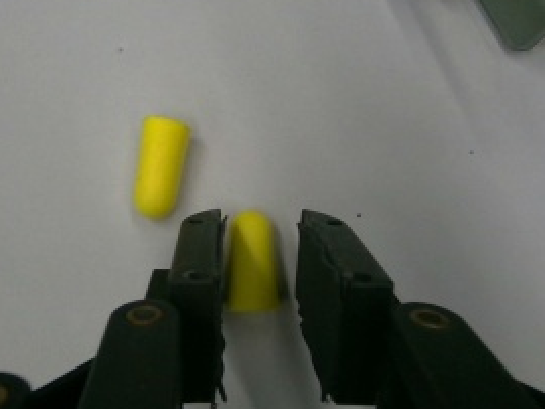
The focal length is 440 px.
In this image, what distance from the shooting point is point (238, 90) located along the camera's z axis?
0.123 metres

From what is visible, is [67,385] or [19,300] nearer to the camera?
[67,385]

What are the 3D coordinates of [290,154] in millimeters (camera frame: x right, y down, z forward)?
(4, -13, 120)

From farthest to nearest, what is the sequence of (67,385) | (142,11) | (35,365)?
(142,11)
(35,365)
(67,385)

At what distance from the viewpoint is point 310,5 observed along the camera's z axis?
131 millimetres

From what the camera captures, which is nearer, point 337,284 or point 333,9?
point 337,284

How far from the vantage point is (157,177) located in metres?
0.104

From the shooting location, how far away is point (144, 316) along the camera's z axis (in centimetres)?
6.5

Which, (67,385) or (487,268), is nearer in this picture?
(67,385)

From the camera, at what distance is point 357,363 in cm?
7.1

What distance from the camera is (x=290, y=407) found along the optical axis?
0.349 feet

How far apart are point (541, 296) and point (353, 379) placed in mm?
73

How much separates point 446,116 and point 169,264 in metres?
0.085

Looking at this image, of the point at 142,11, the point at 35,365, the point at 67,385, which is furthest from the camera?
the point at 142,11

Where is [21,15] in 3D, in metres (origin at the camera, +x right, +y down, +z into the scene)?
(-0.073, -0.055, 0.120)

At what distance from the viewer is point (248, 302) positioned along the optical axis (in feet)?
0.348

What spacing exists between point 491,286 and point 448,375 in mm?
72

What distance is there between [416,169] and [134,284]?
80mm

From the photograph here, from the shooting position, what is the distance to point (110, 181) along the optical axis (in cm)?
11.3

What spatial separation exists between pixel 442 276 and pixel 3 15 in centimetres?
14.2

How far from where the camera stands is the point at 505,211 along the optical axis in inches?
4.86

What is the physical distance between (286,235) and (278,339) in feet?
0.085

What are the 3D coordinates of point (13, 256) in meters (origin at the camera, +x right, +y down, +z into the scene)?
(-0.067, 0.013, 0.106)
